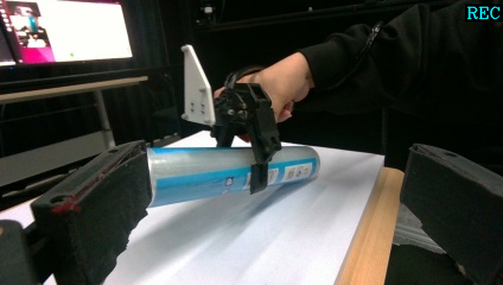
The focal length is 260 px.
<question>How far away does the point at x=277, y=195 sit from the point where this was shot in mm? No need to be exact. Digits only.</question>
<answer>419</answer>
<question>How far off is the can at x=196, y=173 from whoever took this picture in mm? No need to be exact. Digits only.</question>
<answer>269</answer>
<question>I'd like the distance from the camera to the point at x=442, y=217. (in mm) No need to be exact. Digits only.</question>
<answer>77</answer>
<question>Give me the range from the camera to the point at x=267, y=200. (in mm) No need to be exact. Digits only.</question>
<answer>409</answer>
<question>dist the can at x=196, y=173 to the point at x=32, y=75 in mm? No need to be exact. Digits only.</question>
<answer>1891</answer>
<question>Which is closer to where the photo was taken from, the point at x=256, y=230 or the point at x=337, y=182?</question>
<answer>point at x=256, y=230</answer>
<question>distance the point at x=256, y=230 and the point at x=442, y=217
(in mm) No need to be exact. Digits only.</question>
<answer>285</answer>
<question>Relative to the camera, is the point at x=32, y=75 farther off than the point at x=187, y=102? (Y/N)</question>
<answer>Y</answer>
